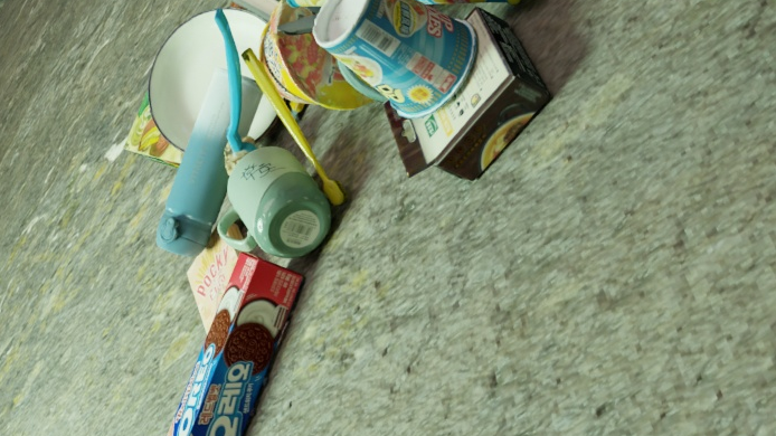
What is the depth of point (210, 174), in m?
1.155
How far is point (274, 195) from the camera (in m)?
1.005
